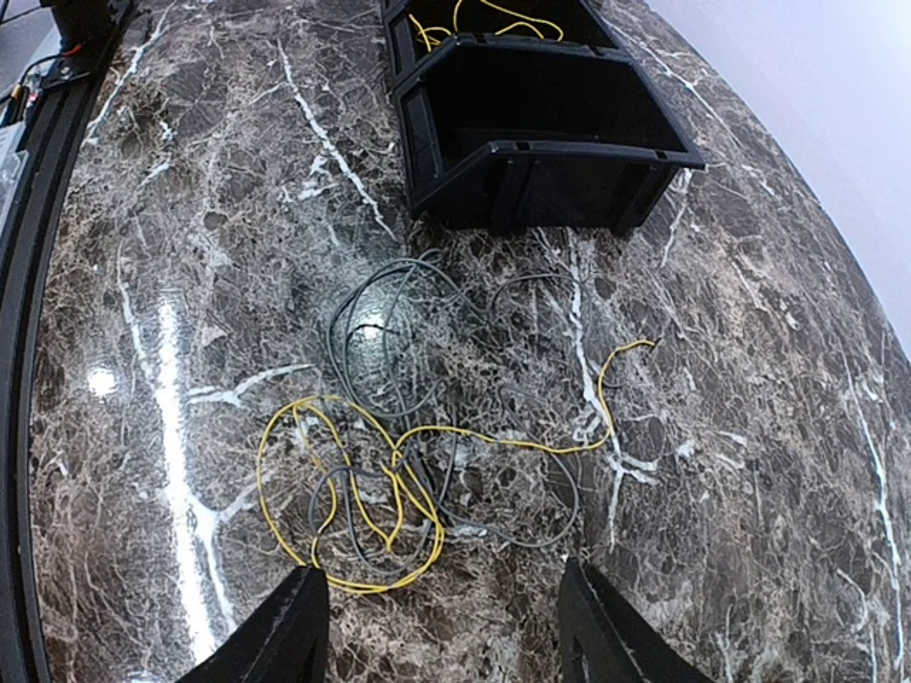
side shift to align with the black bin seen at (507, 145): 32 millimetres right
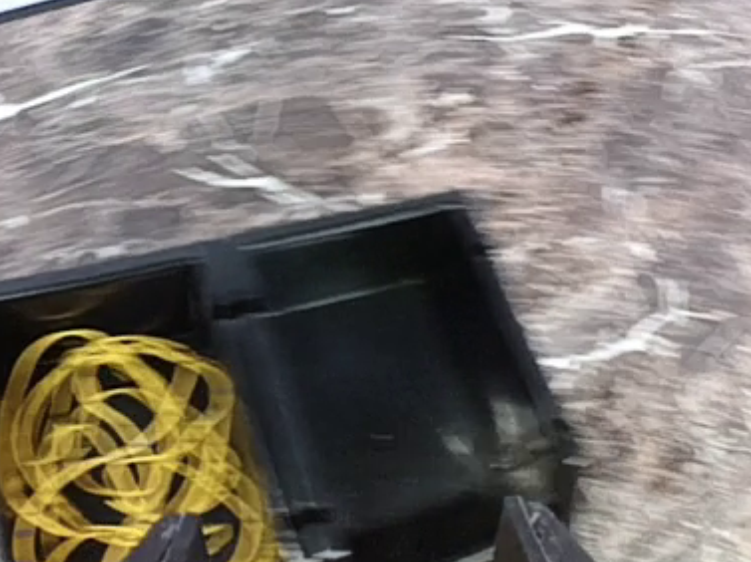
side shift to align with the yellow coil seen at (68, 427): 125 millimetres left
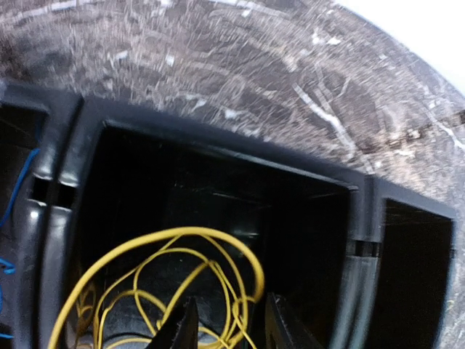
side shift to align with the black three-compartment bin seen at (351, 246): 50 millimetres right
